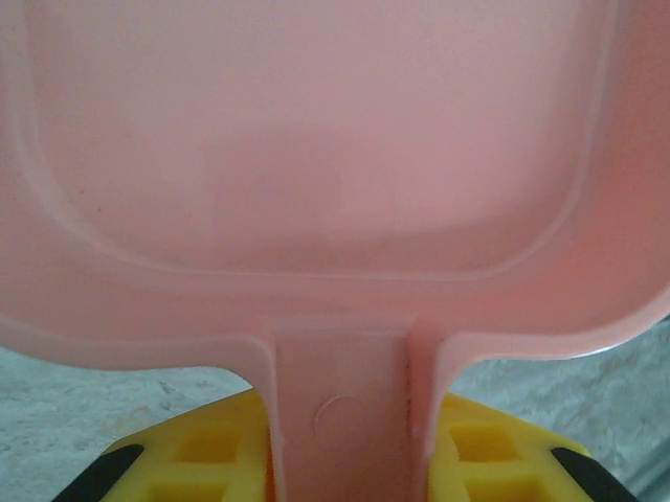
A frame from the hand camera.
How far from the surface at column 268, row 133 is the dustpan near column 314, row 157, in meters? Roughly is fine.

Somewhere around 0.01 m.

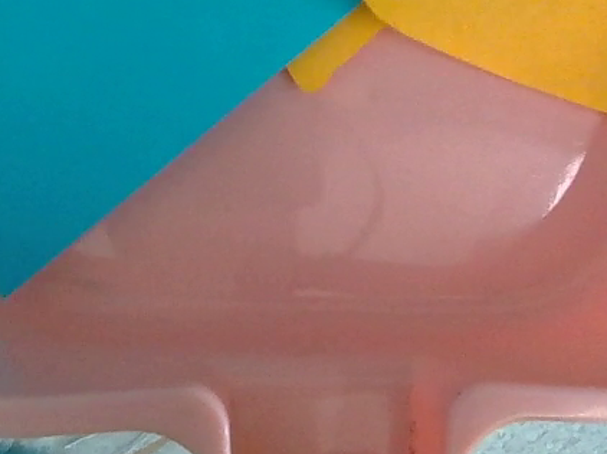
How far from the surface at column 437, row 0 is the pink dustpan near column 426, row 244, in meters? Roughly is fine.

Somewhere around 0.04 m.

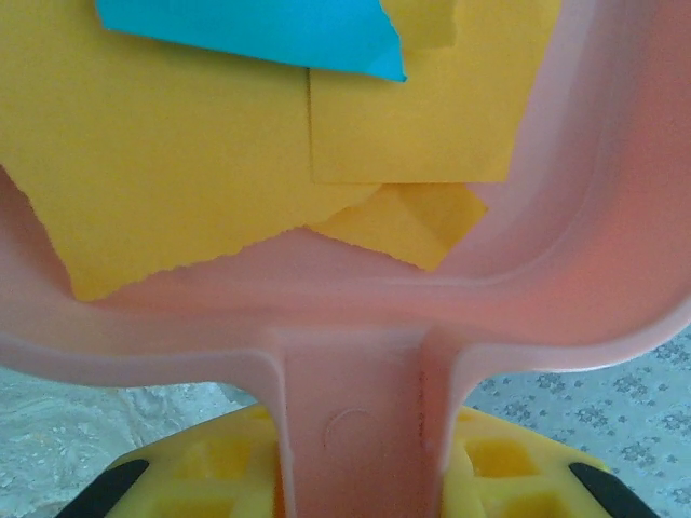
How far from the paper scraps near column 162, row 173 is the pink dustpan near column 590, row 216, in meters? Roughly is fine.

Somewhere around 0.09 m.

